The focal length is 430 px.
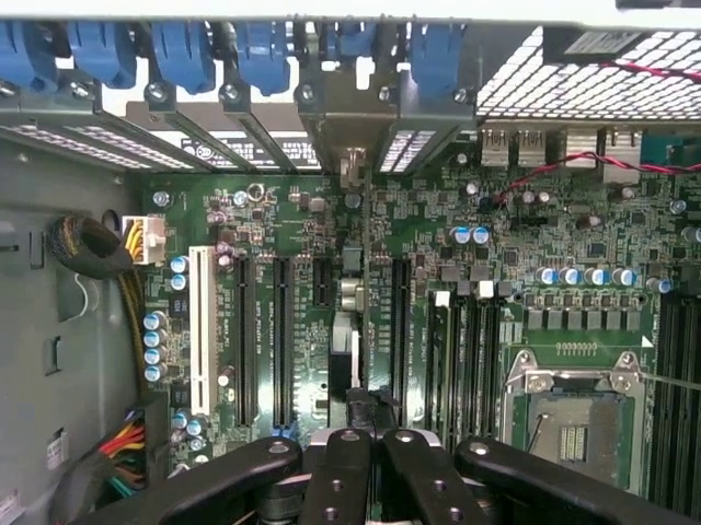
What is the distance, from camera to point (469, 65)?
0.370 ft

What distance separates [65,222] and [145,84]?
0.08 metres

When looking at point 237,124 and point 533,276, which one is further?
point 533,276

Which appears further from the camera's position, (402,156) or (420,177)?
(420,177)

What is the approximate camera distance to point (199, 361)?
218mm

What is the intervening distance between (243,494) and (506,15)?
0.347 ft

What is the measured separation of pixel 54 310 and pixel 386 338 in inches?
5.93

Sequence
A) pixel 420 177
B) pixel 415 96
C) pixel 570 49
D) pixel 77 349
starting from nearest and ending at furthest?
pixel 570 49
pixel 415 96
pixel 77 349
pixel 420 177

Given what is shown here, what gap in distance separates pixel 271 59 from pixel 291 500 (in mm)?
102

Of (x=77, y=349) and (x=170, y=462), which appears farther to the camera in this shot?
(x=170, y=462)

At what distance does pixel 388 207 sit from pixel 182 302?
4.67 inches

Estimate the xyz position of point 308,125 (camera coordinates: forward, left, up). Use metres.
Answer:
(0.129, 0.012, 0.043)

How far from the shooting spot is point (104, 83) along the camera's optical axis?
10.9 cm

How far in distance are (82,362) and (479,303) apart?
0.19 metres

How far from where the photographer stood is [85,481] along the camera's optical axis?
0.570 feet

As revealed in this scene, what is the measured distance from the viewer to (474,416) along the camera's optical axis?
0.23 metres

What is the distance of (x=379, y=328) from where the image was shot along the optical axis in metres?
0.23

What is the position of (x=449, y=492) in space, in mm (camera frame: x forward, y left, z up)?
(82, -19, -43)

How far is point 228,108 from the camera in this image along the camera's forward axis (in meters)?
0.12

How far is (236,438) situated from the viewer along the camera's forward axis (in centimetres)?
23.3

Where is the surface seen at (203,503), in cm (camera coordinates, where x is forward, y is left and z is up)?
(8.2, 2.8, -4.6)

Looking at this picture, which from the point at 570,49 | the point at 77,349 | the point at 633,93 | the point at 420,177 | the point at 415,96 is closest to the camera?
the point at 570,49

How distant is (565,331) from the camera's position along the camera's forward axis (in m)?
0.23
